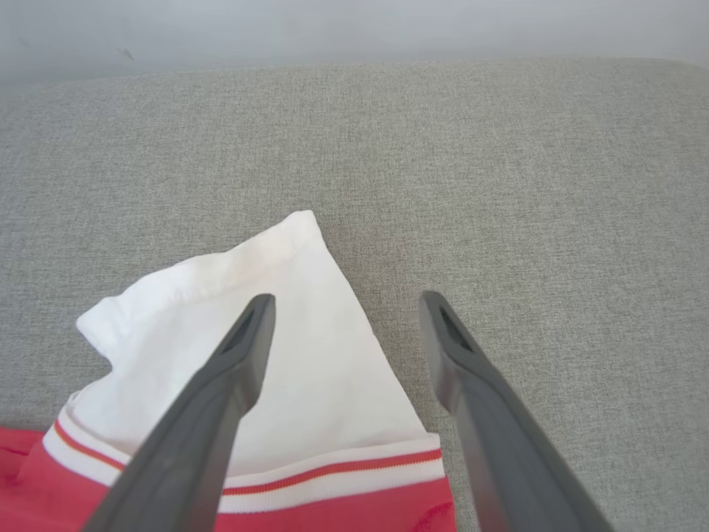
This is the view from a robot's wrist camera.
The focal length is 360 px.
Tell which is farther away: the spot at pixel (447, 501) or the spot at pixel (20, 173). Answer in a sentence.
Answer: Checking the spot at pixel (447, 501) against the spot at pixel (20, 173), the farther from the camera turns out to be the spot at pixel (20, 173).
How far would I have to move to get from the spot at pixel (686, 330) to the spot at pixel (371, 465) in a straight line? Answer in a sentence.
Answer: The distance from the spot at pixel (686, 330) to the spot at pixel (371, 465) is 16.6 cm.
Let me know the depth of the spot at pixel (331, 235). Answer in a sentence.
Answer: From the viewpoint of this photo, the spot at pixel (331, 235) is 18.3 cm away.
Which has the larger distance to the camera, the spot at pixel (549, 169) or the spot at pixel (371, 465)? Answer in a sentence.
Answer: Between the spot at pixel (549, 169) and the spot at pixel (371, 465), the greater distance from the camera belongs to the spot at pixel (549, 169).
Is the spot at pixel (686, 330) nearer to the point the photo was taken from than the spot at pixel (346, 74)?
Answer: yes
